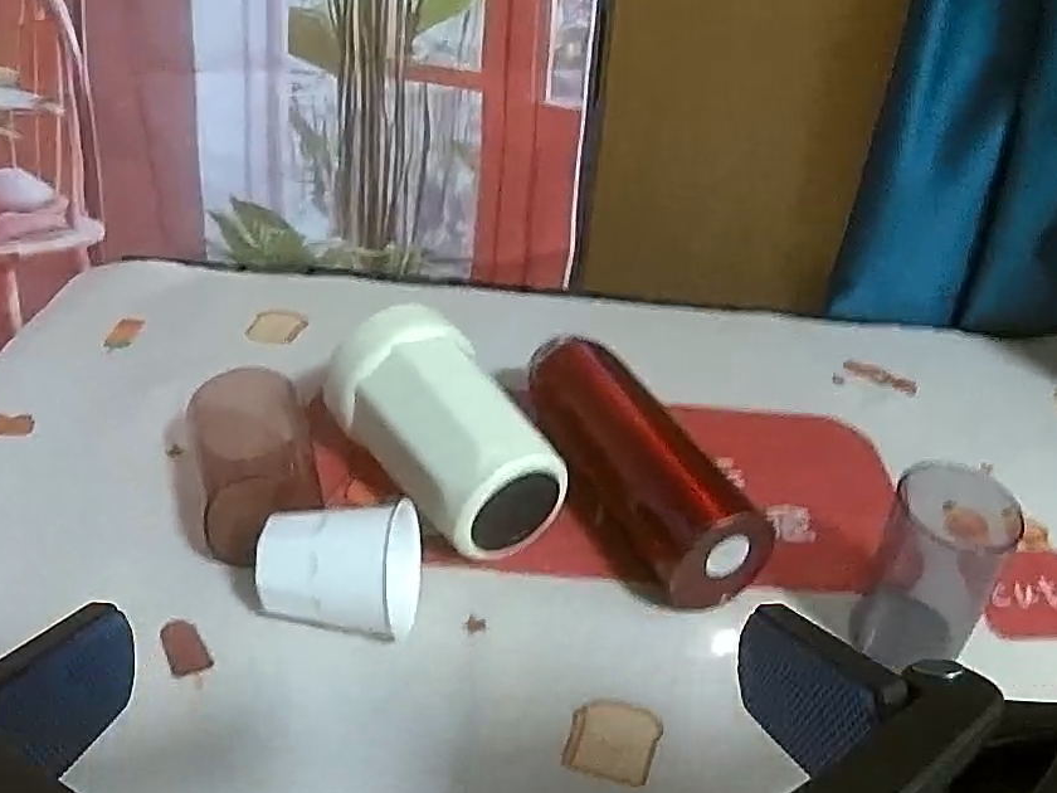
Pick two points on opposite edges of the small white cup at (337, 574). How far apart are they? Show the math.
Physical span ≈ 5.5 cm
Edge pixels: (337, 509), (337, 627)
Span in the image = 627 - 509 = 118 px
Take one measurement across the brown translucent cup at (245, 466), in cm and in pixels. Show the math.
Physical span ≈ 6.1 cm
Edge pixels: (197, 475), (314, 455)
Span in the image = √((314 - 197)² + (475 - 455)²) = 119 px
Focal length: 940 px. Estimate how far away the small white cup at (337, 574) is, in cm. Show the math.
Distance = focal length × physical span / span in the image = 940 × 5.5 / 118 = 43.8 cm
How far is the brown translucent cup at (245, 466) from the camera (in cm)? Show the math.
Distance = focal length × physical span / span in the image = 940 × 6.1 / 119 = 48.2 cm
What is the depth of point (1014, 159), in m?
0.618
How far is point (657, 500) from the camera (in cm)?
46.9
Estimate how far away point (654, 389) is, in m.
0.644
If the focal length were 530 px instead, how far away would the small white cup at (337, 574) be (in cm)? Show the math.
Distance = focal length × physical span / span in the image = 530 × 5.5 / 118 = 24.7 cm
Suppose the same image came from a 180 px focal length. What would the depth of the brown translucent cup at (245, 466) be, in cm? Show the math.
Distance = focal length × physical span / span in the image = 180 × 6.1 / 119 = 9.2 cm
